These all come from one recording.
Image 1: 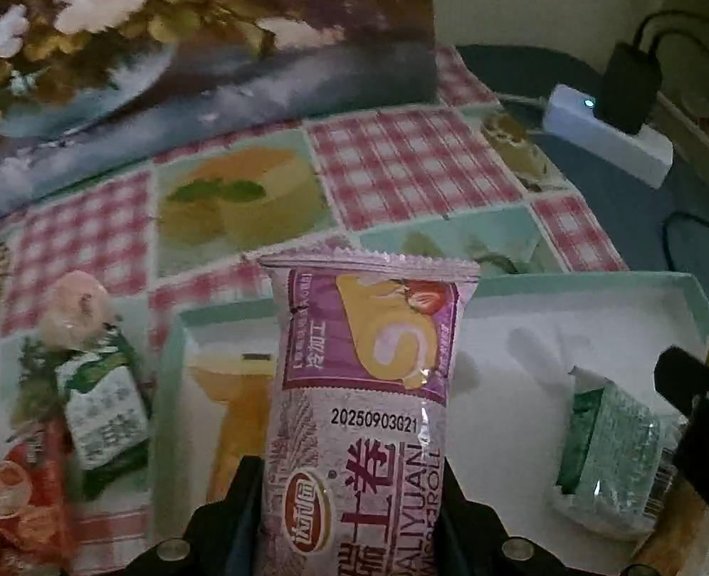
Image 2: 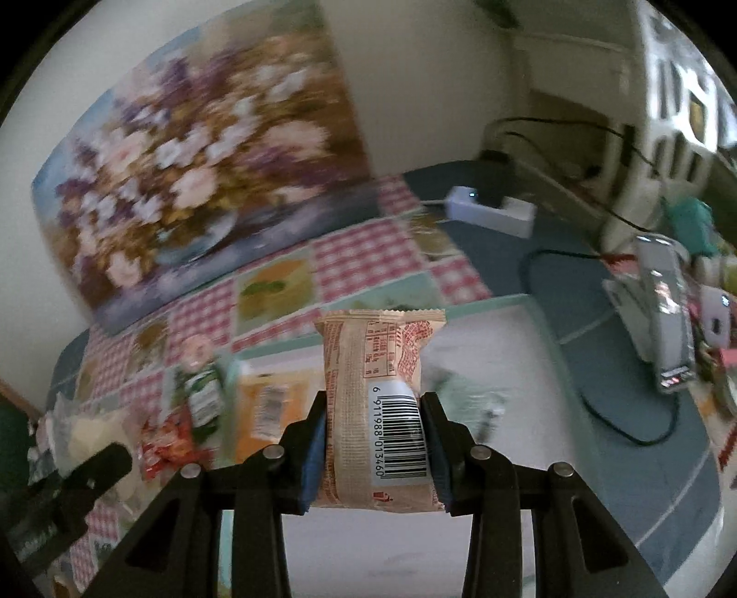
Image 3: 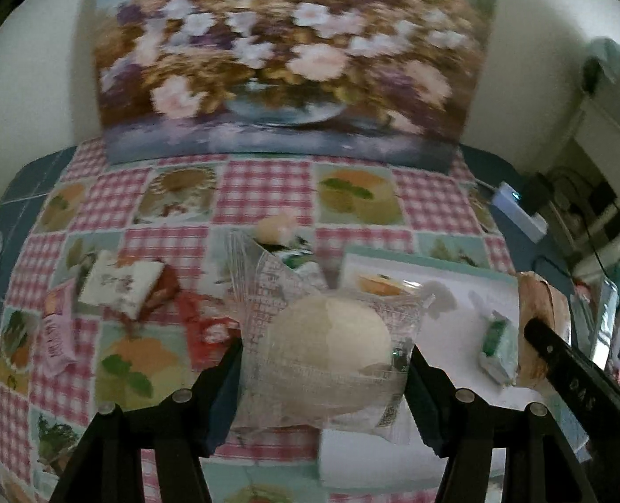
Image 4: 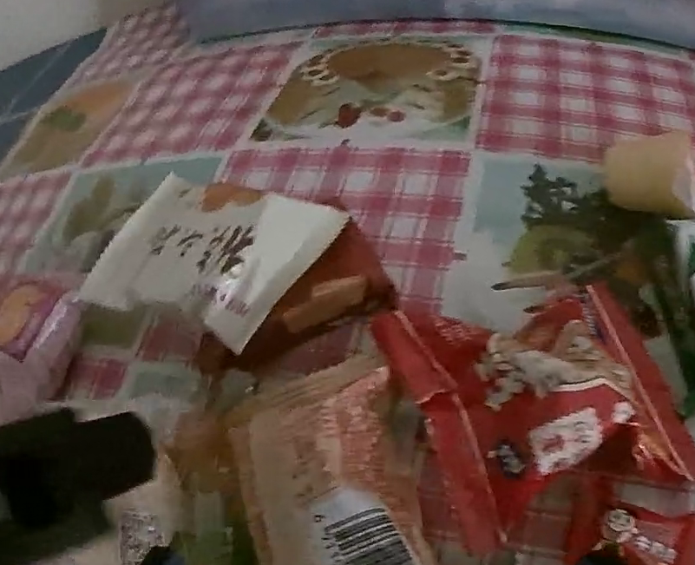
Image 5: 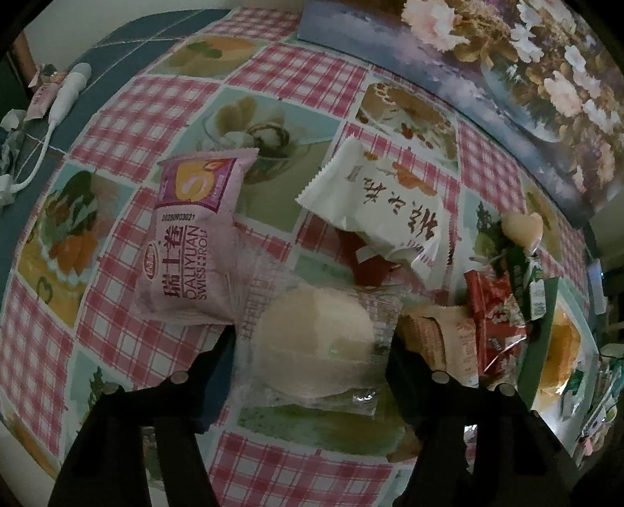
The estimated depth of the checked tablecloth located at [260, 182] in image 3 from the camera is 35.3 cm.
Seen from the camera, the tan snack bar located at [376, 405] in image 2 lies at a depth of 9.5 cm.
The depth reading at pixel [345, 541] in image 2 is 16.9 cm.
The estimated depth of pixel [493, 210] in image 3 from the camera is 38.0 cm.
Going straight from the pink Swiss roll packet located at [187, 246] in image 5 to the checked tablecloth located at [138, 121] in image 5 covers 16.4 cm.
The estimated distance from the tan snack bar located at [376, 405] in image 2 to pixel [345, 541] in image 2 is 15.9 cm.
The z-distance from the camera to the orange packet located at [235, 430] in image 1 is 14.5 cm.
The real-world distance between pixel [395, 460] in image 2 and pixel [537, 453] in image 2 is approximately 16.1 cm.
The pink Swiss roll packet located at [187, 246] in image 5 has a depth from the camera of 10.4 cm.
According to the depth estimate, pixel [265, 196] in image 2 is 33.9 cm from the camera.
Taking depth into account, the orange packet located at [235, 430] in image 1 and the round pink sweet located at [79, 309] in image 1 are 12.7 cm apart.
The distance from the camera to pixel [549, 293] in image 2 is 26.0 cm.
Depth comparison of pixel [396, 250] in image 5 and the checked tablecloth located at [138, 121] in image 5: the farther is the checked tablecloth located at [138, 121] in image 5.
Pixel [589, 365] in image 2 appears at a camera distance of 20.6 cm.
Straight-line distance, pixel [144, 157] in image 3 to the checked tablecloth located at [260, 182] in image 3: 21.5 cm.
